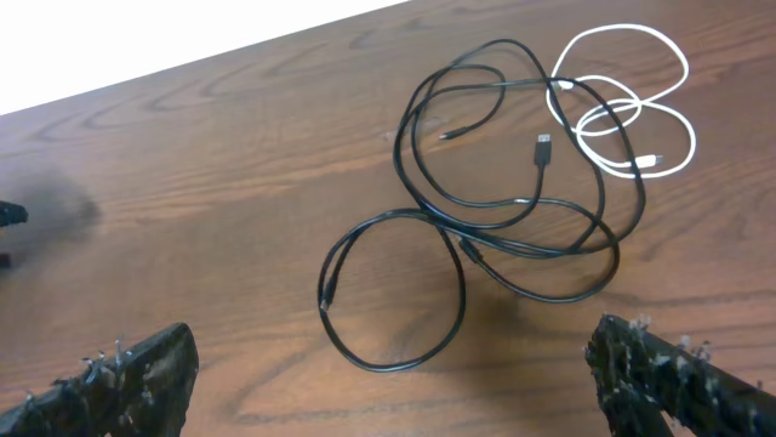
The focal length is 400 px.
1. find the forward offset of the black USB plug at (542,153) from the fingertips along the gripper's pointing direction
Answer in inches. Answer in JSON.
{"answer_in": 12.4}
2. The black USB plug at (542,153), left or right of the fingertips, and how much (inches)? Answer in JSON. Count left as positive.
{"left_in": -6.2}
